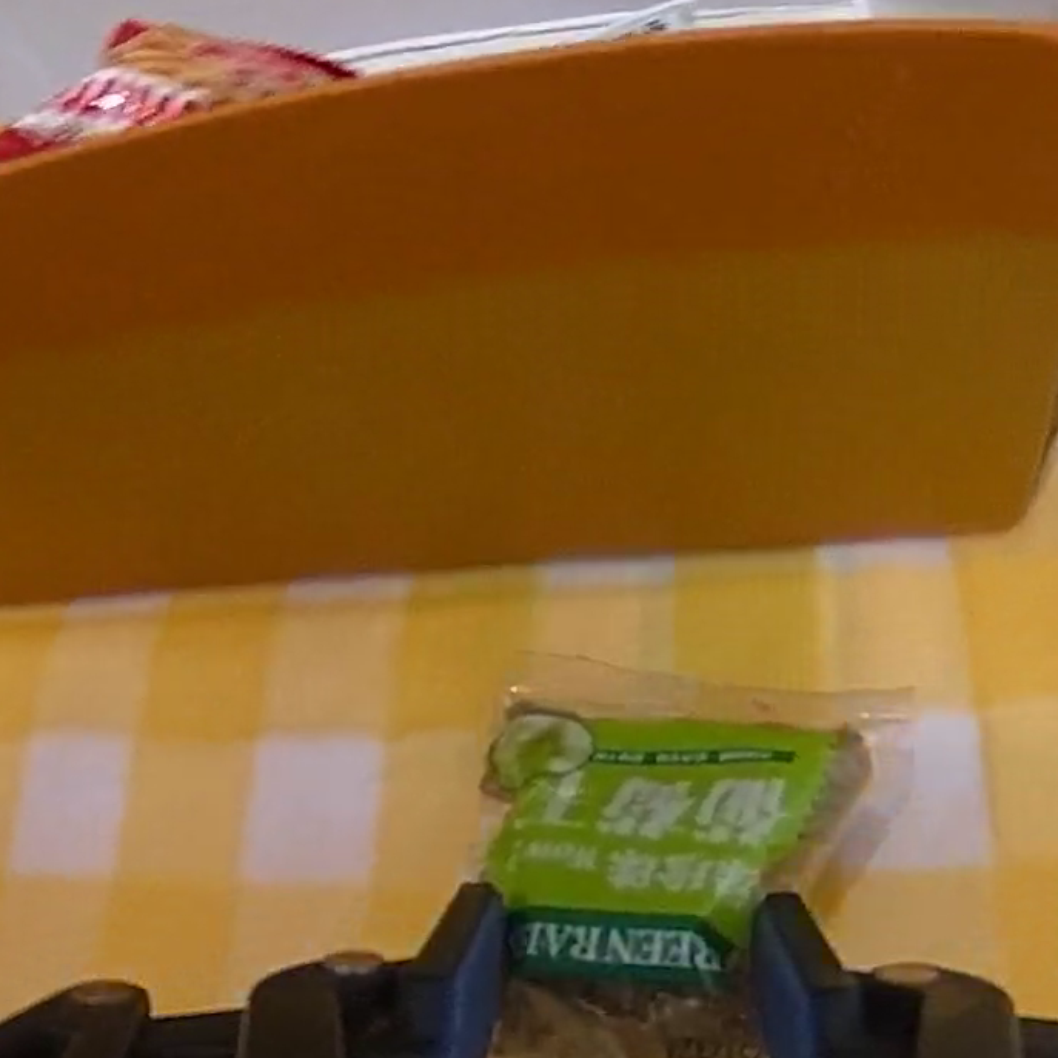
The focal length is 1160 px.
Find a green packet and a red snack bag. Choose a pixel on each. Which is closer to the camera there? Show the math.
Green packet: pixel (636, 849), depth ≈ 14.5 cm
Red snack bag: pixel (157, 71), depth ≈ 23.7 cm
Depths: 14.5 < 23.7
Closer to the camera: green packet
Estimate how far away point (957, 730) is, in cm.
20.7
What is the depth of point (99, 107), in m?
0.229
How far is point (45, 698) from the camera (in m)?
0.232
